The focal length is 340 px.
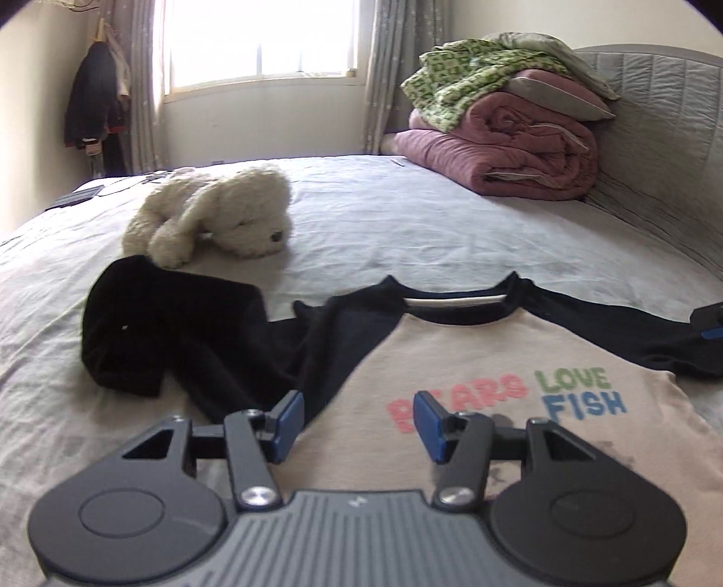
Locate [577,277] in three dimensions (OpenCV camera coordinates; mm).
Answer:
(320, -59, 413)

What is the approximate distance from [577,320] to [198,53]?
273.2cm

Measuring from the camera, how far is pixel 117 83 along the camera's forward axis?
1.339 meters

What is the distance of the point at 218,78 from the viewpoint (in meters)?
1.829

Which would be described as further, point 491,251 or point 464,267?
point 491,251

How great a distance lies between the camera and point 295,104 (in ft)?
6.432

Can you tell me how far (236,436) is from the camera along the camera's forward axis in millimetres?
83

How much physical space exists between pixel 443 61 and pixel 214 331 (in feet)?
3.787

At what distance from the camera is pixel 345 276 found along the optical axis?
38.0 centimetres

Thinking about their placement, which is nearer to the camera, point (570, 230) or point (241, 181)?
point (241, 181)

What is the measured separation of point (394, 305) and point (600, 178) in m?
1.025

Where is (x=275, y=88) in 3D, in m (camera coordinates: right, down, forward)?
(-0.559, -1.575, 1.877)

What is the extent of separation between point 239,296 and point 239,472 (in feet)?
0.725

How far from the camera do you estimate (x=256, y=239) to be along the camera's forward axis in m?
0.417

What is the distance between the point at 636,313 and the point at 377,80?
2.174m

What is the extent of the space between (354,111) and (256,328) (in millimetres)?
2289

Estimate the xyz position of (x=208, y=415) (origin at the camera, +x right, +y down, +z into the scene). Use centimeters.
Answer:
(-9.8, 6.4, 20.1)

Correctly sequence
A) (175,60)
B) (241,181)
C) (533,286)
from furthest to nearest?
(175,60) > (241,181) > (533,286)

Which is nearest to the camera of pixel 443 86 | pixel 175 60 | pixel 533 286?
pixel 533 286

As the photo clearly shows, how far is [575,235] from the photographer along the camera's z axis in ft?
1.884

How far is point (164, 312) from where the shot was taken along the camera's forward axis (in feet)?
0.822

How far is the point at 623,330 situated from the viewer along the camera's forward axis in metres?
0.298

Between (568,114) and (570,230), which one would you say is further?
(568,114)
